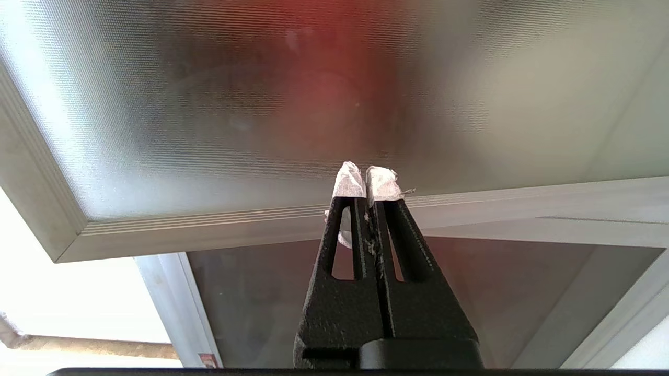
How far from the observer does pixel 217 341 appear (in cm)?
52.6

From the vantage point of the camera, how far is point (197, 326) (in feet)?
1.634

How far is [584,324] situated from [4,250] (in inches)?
44.82

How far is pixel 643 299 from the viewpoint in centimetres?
43.3

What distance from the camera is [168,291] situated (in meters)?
0.449

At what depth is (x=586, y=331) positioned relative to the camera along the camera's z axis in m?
0.488

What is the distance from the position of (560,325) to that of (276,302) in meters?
0.409

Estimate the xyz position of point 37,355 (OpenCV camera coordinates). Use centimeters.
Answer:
(-88.5, 49.7, 98.3)

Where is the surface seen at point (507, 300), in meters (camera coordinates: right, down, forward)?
(0.223, 0.144, 0.432)

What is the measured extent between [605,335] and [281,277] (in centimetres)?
48.4

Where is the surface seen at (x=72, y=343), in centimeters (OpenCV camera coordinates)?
(-78.0, 46.0, 97.9)

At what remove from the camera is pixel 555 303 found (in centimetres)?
43.8

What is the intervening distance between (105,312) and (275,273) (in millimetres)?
751

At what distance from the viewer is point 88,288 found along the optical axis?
825 millimetres

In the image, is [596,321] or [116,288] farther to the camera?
[116,288]

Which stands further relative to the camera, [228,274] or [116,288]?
[116,288]

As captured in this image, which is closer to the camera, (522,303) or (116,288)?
(522,303)

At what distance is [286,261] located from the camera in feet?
1.335

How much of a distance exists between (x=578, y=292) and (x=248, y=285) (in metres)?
0.428

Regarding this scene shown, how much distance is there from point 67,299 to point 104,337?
18.9 cm

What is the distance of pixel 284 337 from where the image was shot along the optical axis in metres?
0.515
